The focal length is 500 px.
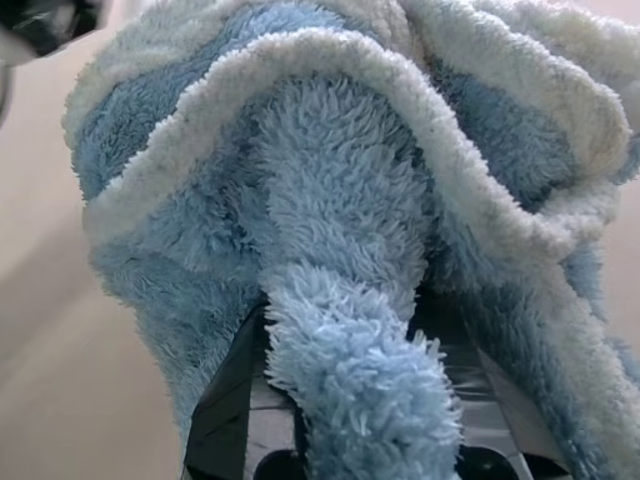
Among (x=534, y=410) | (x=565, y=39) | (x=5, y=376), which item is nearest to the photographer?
(x=534, y=410)

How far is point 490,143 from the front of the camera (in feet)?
0.27

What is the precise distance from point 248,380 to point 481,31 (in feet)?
0.20

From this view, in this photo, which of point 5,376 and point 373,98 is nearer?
point 373,98

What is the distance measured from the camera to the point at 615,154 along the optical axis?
75 millimetres

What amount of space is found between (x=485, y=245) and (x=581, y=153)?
0.070 ft

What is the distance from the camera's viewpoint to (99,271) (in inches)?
3.50

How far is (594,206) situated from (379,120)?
0.115ft

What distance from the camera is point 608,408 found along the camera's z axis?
7.1 centimetres

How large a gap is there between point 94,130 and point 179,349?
4.3 cm

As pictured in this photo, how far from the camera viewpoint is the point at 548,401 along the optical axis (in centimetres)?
7.3

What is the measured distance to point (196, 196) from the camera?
0.07 m

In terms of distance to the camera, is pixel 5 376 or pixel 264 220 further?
pixel 5 376

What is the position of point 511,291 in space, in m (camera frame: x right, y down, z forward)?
(0.028, 0.008, 0.074)

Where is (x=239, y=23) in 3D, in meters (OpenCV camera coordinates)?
(-0.013, -0.035, 0.078)

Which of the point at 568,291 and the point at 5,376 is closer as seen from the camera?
the point at 568,291

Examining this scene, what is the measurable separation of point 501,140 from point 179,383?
7.4 centimetres

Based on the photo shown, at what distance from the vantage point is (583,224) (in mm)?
72

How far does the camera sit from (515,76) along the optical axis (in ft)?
0.25

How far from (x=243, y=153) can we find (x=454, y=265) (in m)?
0.04

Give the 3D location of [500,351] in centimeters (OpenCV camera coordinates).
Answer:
(2.8, 1.7, 7.7)

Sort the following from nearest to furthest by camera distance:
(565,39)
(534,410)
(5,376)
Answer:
1. (534,410)
2. (565,39)
3. (5,376)

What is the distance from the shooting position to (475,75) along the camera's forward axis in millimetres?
80
